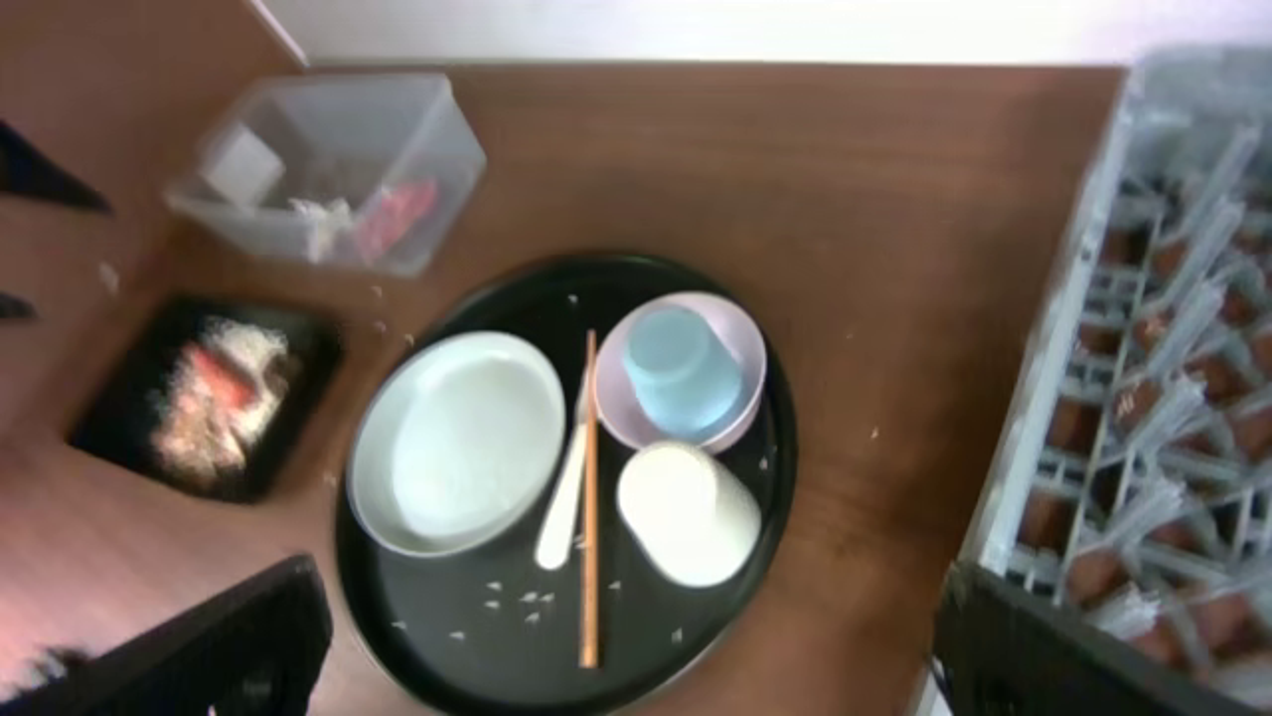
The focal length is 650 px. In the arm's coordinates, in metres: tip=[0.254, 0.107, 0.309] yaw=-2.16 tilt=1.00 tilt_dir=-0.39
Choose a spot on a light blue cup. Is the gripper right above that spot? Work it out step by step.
Light blue cup: pixel (682, 368)
Going straight down, the gripper lands at: (801, 702)
Error right in the picture: about -0.040 m
Error up in the picture: about 0.174 m
Picture right, in the arm's axes = (cos(yaw), sin(yaw)) = (cos(-2.16), sin(-2.16)) = (-0.556, -0.831)
Picture up, in the arm's axes = (-sin(yaw), cos(yaw)) = (0.831, -0.556)
Move = error right * picture right + error up * picture up = -0.040 * (-0.556, -0.831) + 0.174 * (0.831, -0.556) = (0.167, -0.064) m
Target = tip + move = (0.254, 0.107) + (0.167, -0.064) = (0.421, 0.043) m
Distance to move = sqrt(0.167^2 + (-0.064)^2) = 0.179 m
Lined up (within 0.02 m)? 0.179 >= 0.02, so no
